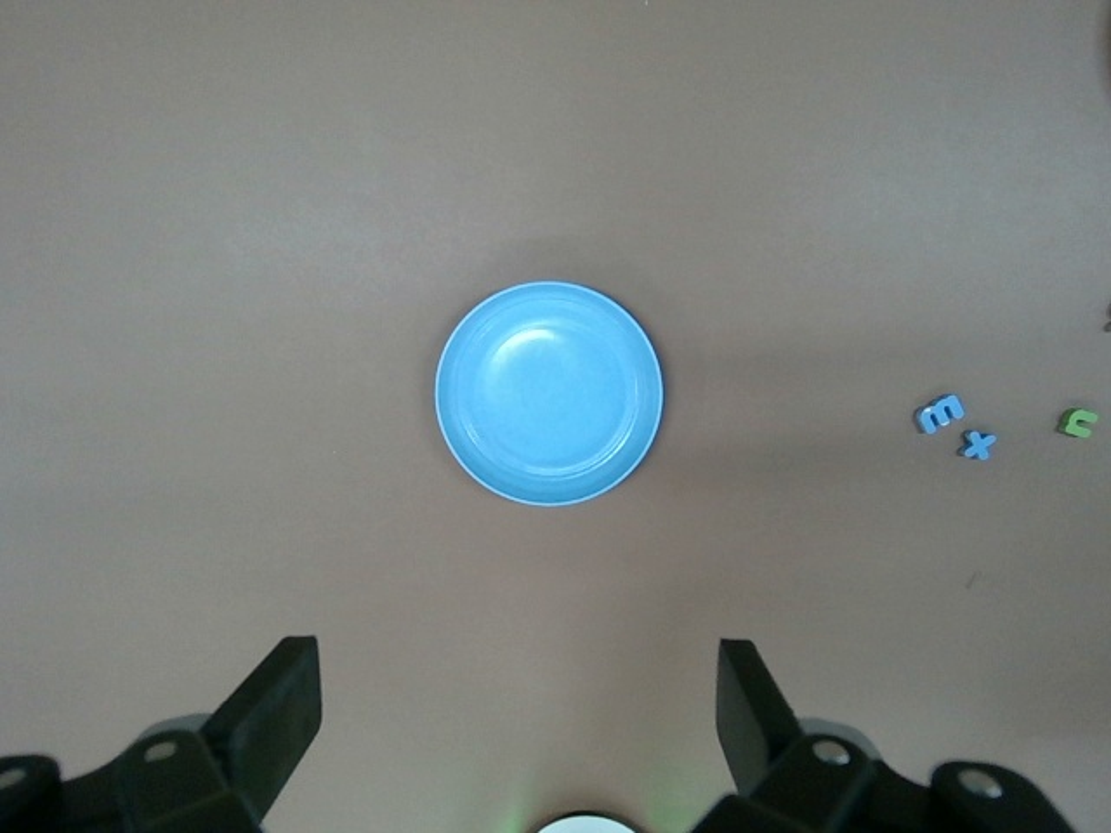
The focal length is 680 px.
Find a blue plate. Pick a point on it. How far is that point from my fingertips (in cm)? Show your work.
Where the fingertips would meet: at (518, 678), depth ≈ 16.4 cm
Blue plate: at (549, 382), depth ≈ 60.9 cm
Forward = object depth - fingertip depth = 60.9 - 16.4 = 44.5 cm
Right of the fingertips ≈ 0.0 cm
Down from the fingertips ≈ -10.0 cm
Total distance = √(forward² + right² + down²) = √(44.5² + 0.0² + (-10.0)²) = 45.6 cm
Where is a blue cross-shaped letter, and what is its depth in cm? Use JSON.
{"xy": [978, 443], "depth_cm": 60.9}
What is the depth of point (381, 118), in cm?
57.2
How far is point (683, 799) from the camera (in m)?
0.697
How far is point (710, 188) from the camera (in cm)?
57.7
